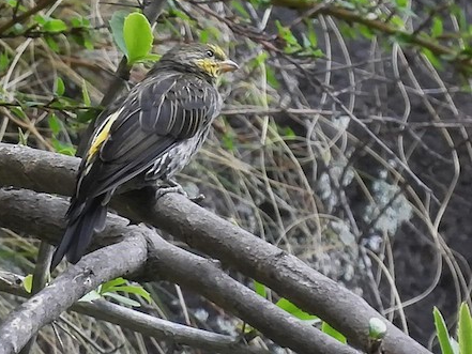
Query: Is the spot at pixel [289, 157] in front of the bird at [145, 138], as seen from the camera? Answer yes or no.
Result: no
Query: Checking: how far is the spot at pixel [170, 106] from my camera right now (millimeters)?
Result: about 852 mm
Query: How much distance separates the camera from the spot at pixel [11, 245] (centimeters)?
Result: about 104 cm
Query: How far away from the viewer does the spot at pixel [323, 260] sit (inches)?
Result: about 46 in
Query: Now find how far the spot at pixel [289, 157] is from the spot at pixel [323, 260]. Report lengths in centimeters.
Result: about 9 cm
